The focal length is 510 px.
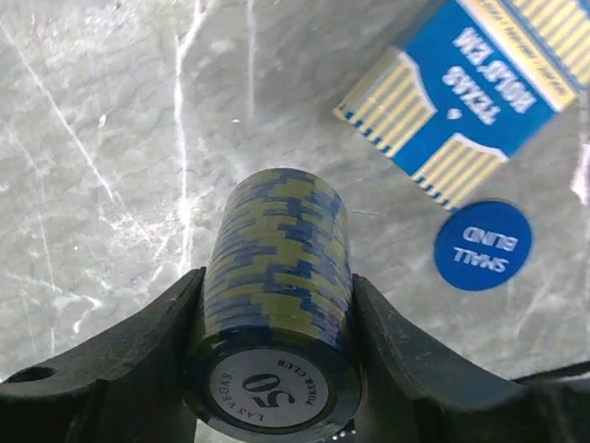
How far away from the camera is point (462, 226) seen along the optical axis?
23.9 centimetres

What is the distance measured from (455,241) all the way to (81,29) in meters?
0.187

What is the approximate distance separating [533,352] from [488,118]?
0.498 feet

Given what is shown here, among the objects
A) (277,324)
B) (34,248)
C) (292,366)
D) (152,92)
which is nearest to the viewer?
(292,366)

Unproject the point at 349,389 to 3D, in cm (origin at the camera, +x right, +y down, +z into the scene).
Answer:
(0.4, 1.1, 3.3)

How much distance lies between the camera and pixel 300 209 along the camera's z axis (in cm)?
13.5

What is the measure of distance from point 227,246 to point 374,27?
0.121 m

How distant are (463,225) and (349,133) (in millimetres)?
71

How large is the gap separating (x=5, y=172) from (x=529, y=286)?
258 millimetres

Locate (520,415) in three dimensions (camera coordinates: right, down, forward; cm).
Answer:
(1.4, 1.2, 3.2)

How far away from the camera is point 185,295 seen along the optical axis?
0.120m

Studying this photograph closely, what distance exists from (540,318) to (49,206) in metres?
0.254

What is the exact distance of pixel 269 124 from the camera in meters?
0.217

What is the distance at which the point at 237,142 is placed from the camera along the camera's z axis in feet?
0.721

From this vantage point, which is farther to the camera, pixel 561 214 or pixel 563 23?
pixel 561 214

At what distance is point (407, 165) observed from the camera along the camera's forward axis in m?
0.205

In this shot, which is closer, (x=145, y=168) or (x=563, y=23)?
(x=563, y=23)

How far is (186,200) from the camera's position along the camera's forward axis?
23.0cm

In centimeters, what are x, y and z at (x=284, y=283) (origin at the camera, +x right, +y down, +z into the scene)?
(-0.2, 1.3, 10.9)

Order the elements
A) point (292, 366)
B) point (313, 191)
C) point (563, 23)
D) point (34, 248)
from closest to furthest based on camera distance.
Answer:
point (292, 366), point (313, 191), point (563, 23), point (34, 248)

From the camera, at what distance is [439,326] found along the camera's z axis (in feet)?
0.882

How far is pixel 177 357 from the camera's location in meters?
0.102
